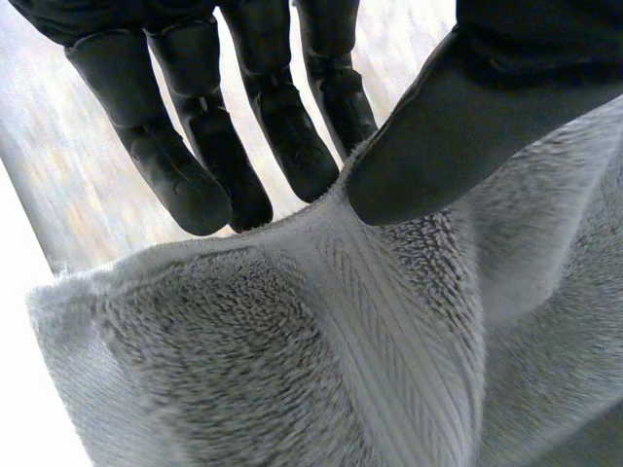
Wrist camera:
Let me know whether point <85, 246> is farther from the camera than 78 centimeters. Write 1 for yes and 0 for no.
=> 0
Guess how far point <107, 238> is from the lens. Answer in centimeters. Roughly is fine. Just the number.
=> 60
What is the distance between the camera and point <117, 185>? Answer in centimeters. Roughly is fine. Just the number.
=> 61
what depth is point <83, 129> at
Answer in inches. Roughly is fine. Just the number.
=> 24
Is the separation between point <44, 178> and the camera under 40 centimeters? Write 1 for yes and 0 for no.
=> 0
